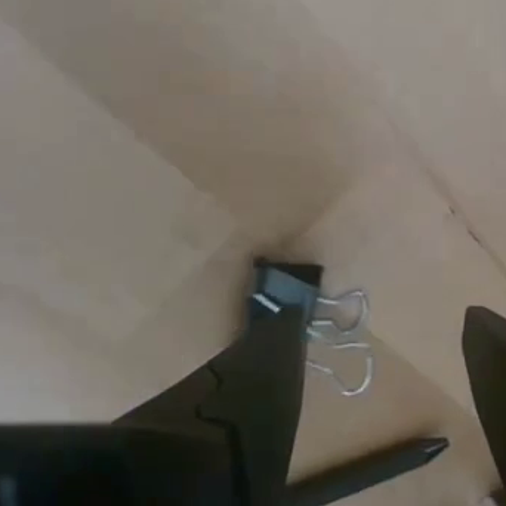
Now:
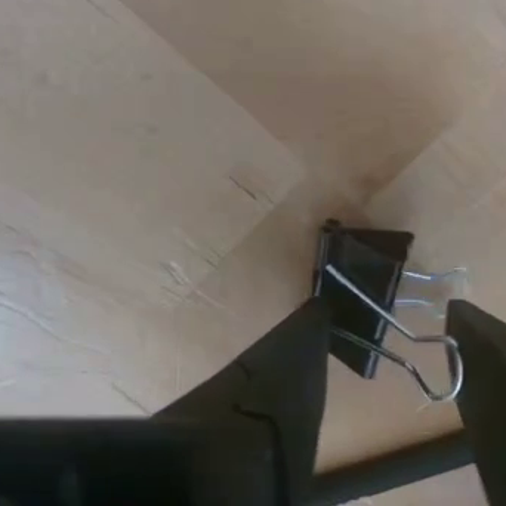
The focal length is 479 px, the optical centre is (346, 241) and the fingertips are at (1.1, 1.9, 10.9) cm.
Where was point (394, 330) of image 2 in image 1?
[316, 341]
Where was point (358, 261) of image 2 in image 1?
[282, 288]
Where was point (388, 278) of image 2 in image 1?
[305, 301]
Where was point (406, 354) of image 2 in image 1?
[324, 360]
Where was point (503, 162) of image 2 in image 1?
[394, 215]
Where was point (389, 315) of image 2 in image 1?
[311, 330]
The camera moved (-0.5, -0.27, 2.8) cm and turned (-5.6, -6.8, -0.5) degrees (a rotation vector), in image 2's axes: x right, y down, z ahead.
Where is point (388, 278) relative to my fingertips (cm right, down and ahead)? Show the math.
Same point in image 1: (305, 301)
Lens distortion: small
With the camera's turn undone = (305, 301) rotated by (5.6, 6.8, 0.5) degrees = (362, 254)
Parallax in x = 362 - 388 = -26 px
Pixels from centre = 362 - 346 = 16 px
Depth = (focal length * move right - pixels from centre * move ahead) / parallax = (479 * (-0.5) - 16 * 2.8) / (-26) = (-239.5 - 44.8) / (-26) = -284.3 / (-26) = 10.9 cm
Right of the camera = (x - centre x) * depth / focal length = (388 - 346) * 10.9 / 479 = 1.0 cm
Down from the camera = (y - centre y) * depth / focal length = (278 - 241) * 10.9 / 479 = 0.8 cm
Offset = (right, down, depth) - fingertips = (1.0, 0.8, 10.9) - (1.1, 1.9, 10.9) = (-0.1, -1.1, 0.0) cm
If I closed now, would that point be between the fingertips? yes
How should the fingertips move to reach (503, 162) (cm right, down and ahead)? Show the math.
Same point in image 1: (394, 215)
Lens distortion: small
With the camera's turn undone = (394, 215) rotated by (5.6, 6.8, 0.5) degrees = (454, 167)
Parallax in x = 454 - 503 = -49 px
Pixels from centre = 454 - 346 = 108 px
Depth = (focal length * move right - pixels from centre * move ahead) / parallax = (479 * (-0.5) - 108 * 2.8) / (-49) = (-239.5 - 302.4) / (-49) = -541.9 / (-49) = 11.1 cm
Right of the camera = (x - centre x) * depth / focal length = (503 - 346) * 11.1 / 479 = 3.6 cm
Down from the camera = (y - centre y) * depth / focal length = (162 - 241) * 11.1 / 479 = -1.8 cm
Offset = (right, down, depth) - fingertips = (3.6, -1.8, 11.1) - (1.1, 1.9, 10.9) = (2.5, -3.7, 0.2) cm
If I closed now, would that point be between the fingertips? no
